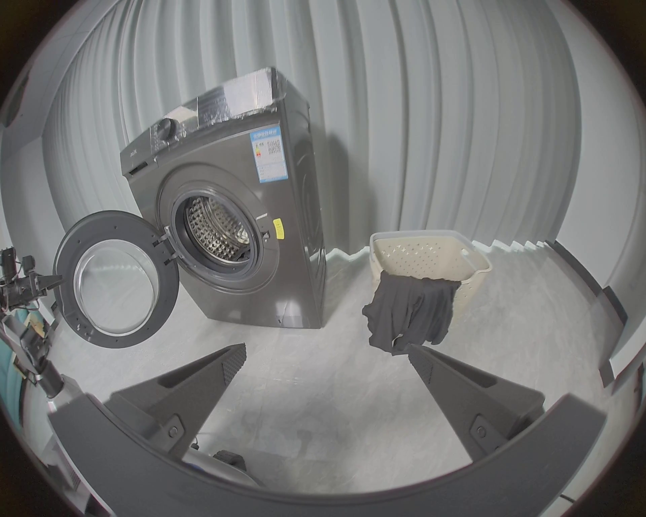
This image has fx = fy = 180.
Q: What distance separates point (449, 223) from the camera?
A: 91.9 centimetres
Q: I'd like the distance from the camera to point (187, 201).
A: 46.7 centimetres
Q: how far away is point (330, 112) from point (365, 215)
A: 59.4 centimetres
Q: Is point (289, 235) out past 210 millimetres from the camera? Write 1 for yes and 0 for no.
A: 1
